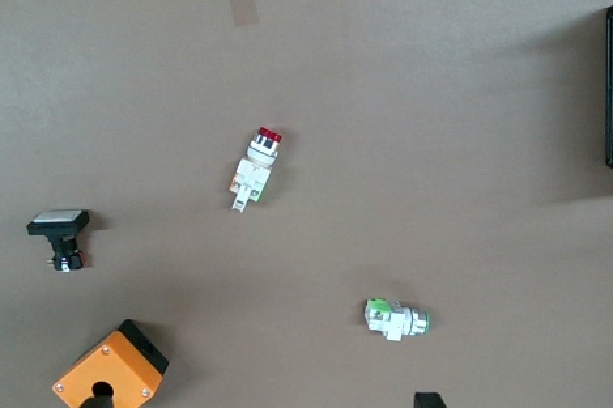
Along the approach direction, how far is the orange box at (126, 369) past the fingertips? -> Approx. 32.2 centimeters
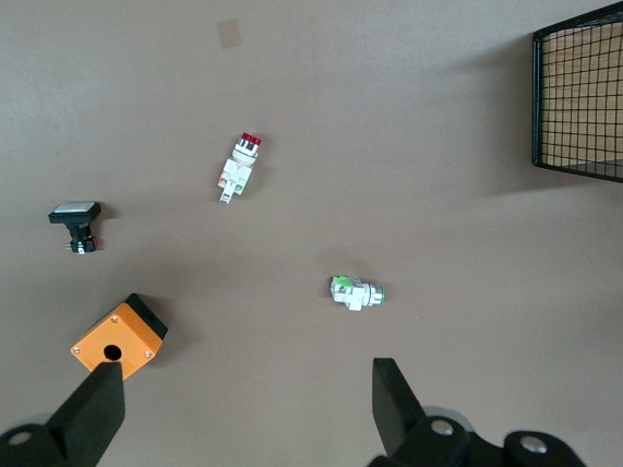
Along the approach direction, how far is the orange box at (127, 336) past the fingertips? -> Approx. 32.4 centimeters
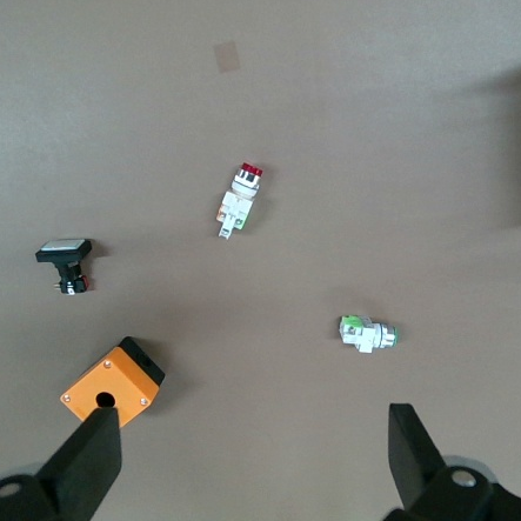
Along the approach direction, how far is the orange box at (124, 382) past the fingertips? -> Approx. 32.5 centimeters
